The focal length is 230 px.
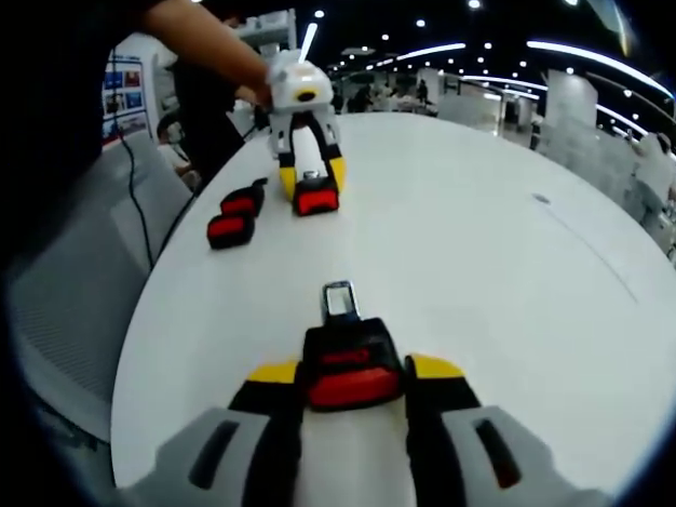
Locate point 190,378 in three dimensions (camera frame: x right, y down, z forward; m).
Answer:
(-0.103, 0.085, 0.116)

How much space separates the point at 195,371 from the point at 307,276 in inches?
4.62

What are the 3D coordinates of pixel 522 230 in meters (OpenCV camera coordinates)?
(0.227, -0.030, 0.214)

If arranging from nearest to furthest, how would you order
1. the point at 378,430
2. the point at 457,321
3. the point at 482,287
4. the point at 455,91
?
the point at 378,430 → the point at 457,321 → the point at 482,287 → the point at 455,91

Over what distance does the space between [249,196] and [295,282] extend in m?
0.143

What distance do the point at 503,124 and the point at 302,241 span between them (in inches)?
245.80

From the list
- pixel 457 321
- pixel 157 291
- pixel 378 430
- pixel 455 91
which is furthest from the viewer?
pixel 455 91

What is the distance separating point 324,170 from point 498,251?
12.53 inches

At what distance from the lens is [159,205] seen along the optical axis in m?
0.279

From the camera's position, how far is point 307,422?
0.318 feet

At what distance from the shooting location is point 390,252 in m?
0.202

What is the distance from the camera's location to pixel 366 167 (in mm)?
394

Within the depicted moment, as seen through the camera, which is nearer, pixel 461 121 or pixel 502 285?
pixel 502 285

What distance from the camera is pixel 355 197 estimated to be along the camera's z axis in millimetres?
295

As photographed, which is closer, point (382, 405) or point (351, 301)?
point (382, 405)

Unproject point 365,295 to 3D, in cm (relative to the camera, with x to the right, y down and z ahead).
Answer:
(2.0, 3.1, 16.6)

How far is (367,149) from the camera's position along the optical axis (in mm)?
496

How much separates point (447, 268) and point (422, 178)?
209 millimetres

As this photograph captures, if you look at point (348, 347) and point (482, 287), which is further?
point (482, 287)

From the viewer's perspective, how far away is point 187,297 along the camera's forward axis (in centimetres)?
17.6

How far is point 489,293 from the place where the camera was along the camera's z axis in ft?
0.502

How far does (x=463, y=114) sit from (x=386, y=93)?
13.496ft

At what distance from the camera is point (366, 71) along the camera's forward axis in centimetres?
437.0
